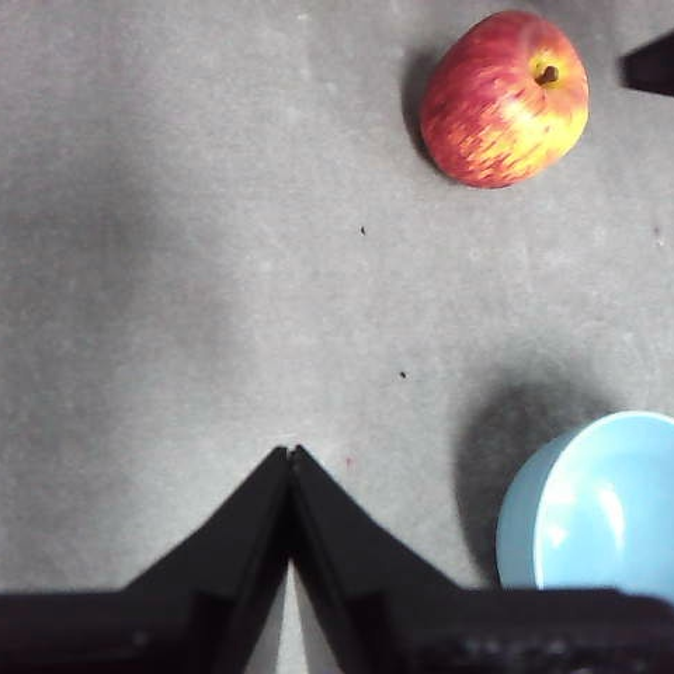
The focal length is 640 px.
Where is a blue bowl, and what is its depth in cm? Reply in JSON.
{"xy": [619, 504], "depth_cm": 32.0}
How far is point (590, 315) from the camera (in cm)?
34.4
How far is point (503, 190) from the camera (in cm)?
34.3
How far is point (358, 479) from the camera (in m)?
0.28
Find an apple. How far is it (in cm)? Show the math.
Location: (504, 104)
Edges: (461, 39), (545, 166)
Apparent size = sqrt((545 - 461)**2 + (166 - 39)**2) = 152 px
Physical size ~ 6.9 cm
Depth = focal length * physical size / apparent size = 640 * 6.9 / 152 = 29.1 cm
